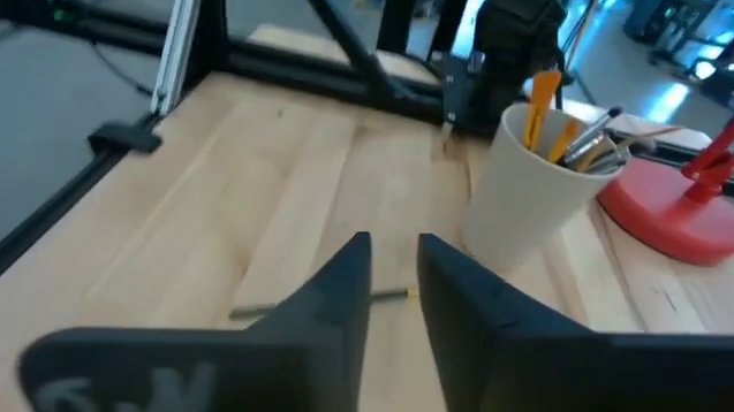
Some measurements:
Query: If you measured from the camera, would the spot at <180, 237> or the spot at <543, 93> be closer?
Result: spot at <543, 93>
Query: If you measured from the camera, would the loose brush seen at <388, 295> or the spot at <354, 364> be closer?
Result: spot at <354, 364>
Query: If you measured from the camera, would the spot at <474, 149> or the spot at <603, 235> be closer?
Result: spot at <603, 235>
